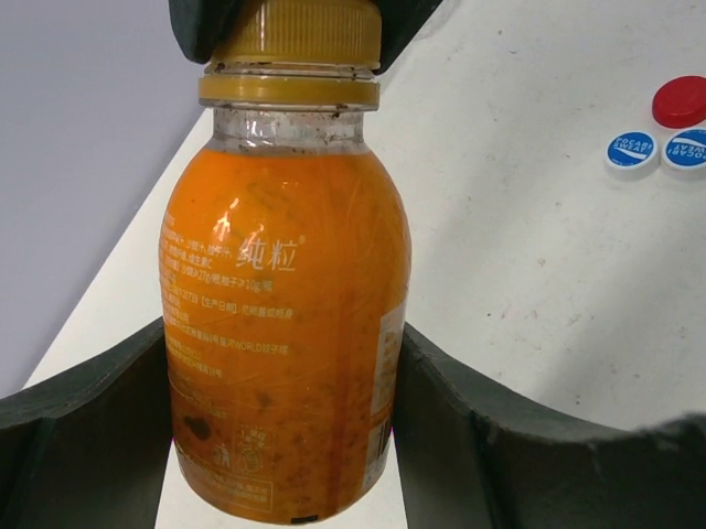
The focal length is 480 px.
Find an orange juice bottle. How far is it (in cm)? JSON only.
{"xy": [282, 297], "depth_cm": 9.3}
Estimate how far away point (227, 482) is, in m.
0.11
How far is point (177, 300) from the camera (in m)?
0.10
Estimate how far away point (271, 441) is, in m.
0.11
